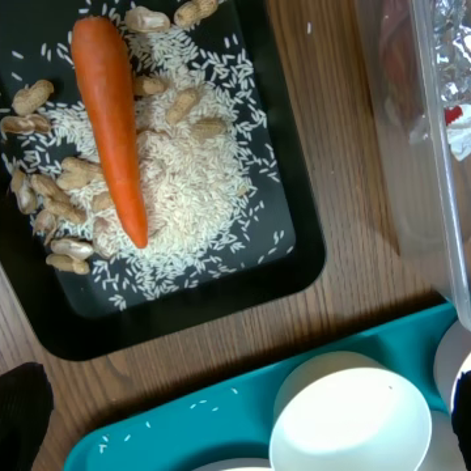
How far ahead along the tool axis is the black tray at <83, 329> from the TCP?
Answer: 16.1 centimetres
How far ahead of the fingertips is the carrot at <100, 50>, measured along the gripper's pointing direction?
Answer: 17.7 centimetres
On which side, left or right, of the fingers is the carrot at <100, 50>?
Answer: Left
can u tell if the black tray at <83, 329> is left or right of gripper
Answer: Left
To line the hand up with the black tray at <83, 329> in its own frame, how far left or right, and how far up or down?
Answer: 11.6 centimetres to the left and 11.2 centimetres down
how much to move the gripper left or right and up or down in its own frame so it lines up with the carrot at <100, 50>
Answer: 8.2 centimetres to the left and 6.2 centimetres up
